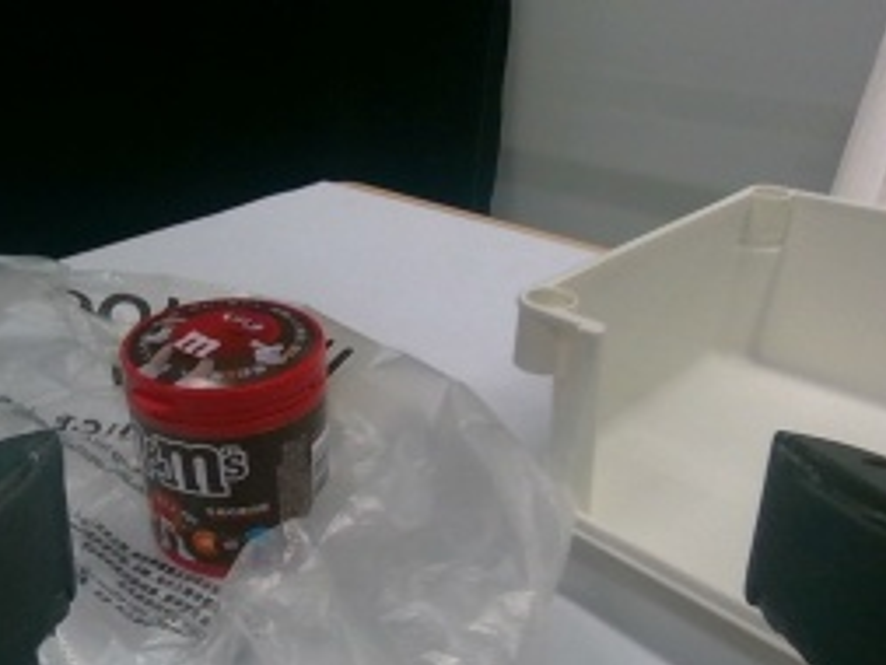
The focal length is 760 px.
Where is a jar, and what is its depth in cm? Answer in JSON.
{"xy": [225, 439], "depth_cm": 22.4}
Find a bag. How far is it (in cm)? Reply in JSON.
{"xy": [372, 610], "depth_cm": 18.2}
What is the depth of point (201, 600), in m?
0.25
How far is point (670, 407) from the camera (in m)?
0.34
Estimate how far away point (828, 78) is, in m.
1.41
